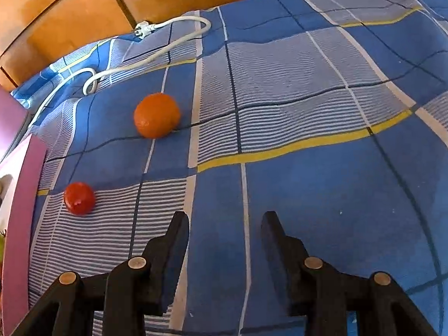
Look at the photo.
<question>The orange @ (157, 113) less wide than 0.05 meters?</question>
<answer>yes</answer>
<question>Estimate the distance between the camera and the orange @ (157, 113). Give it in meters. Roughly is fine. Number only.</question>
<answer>0.18</answer>
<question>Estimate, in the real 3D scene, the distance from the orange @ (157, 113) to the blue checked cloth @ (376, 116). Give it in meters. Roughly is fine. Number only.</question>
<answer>0.17</answer>
